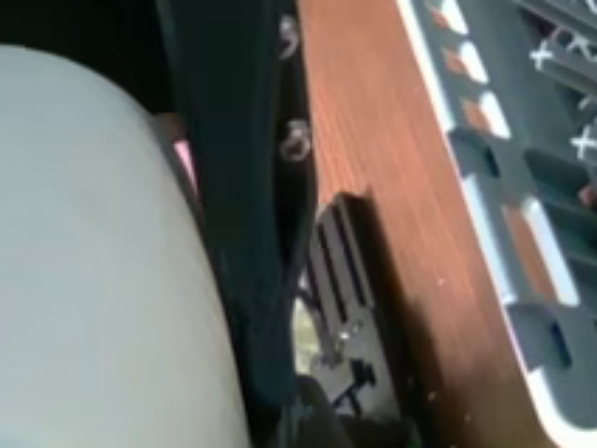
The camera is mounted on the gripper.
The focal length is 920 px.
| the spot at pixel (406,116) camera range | 63 centimetres |
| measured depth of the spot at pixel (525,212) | 41 centimetres |
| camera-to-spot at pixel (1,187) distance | 8 centimetres |
